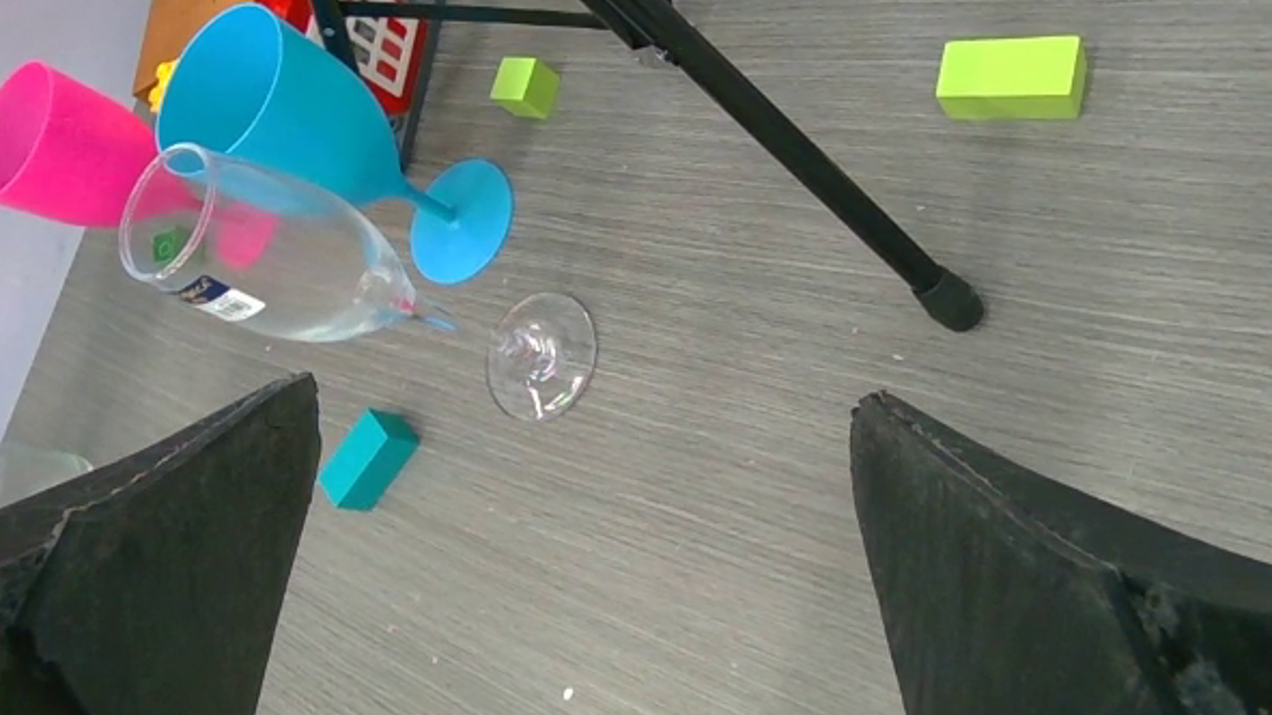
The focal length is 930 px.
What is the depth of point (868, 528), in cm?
14.0
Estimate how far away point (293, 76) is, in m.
0.39
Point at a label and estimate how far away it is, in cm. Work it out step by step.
Location: (205, 293)
Endpoints: (187, 285), (252, 314)
Apparent span = √((252 - 187)² + (314 - 285)²) = 71 px
Real span ≈ 2.3 cm
Distance = focal length · real span / apparent span = 930 · 2.3 / 71 = 30.1 cm
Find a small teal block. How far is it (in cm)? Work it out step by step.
Location: (364, 466)
Endpoints: (336, 502), (399, 418)
Apparent span = √((399 - 336)² + (502 - 418)²) = 105 px
Real span ≈ 5.5 cm
Distance = focal length · real span / apparent span = 930 · 5.5 / 105 = 48.7 cm
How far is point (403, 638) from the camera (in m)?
0.47
